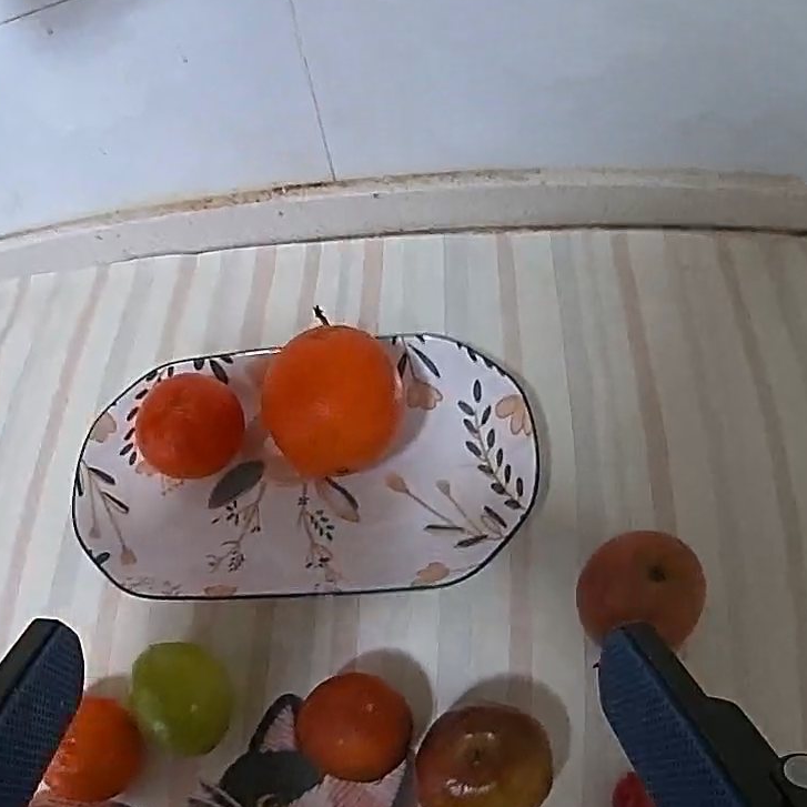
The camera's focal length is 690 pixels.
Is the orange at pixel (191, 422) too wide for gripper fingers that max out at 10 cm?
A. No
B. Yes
A.
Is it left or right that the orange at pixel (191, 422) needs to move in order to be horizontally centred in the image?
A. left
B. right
B.
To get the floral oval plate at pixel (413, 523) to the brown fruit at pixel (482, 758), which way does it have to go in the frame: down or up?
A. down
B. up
A.
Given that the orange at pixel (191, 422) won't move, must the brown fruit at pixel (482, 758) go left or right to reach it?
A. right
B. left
B.
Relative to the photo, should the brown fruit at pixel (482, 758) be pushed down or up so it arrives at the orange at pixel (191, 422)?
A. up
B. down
A.
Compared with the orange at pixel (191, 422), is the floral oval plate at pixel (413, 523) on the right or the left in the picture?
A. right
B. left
A.
